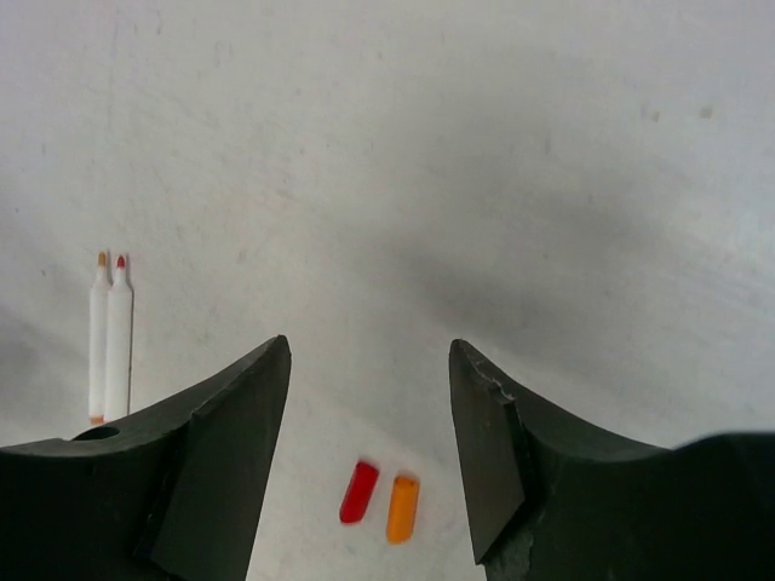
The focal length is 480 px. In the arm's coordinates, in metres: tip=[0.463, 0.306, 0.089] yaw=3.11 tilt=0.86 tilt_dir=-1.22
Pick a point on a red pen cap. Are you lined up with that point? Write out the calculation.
Red pen cap: pixel (365, 475)
Where the gripper would land if lowered straight down: (435, 320)
Offset right in the image ~ -0.034 m
Offset up in the image ~ -0.079 m
Image right, in the arm's axes = (cos(yaw), sin(yaw)) = (cos(3.11), sin(3.11)) = (-1.000, 0.032)
Image up, in the arm's axes = (-sin(yaw), cos(yaw)) = (-0.032, -1.000)
Move = offset right * image right + offset up * image up = -0.034 * (-1.000, 0.032) + (-0.079) * (-0.032, -1.000) = (0.037, 0.078) m
Target = tip + move = (0.463, 0.306) + (0.037, 0.078) = (0.500, 0.384) m
Distance to move = sqrt(0.037**2 + 0.078**2) = 0.086 m
Lined up (within 0.02 m)? 0.086 >= 0.02, so no
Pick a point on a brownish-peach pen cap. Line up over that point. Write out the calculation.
Brownish-peach pen cap: pixel (405, 496)
Where the gripper would land if lowered straight down: (435, 320)
Offset right in the image ~ -0.012 m
Offset up in the image ~ -0.085 m
Image right, in the arm's axes = (cos(yaw), sin(yaw)) = (cos(3.11), sin(3.11)) = (-1.000, 0.032)
Image up, in the arm's axes = (-sin(yaw), cos(yaw)) = (-0.032, -1.000)
Move = offset right * image right + offset up * image up = -0.012 * (-1.000, 0.032) + (-0.085) * (-0.032, -1.000) = (0.015, 0.085) m
Target = tip + move = (0.463, 0.306) + (0.015, 0.085) = (0.478, 0.391) m
Distance to move = sqrt(0.015**2 + 0.085**2) = 0.086 m
Lined up to begin with (within 0.02 m)? 0.086 >= 0.02, so no
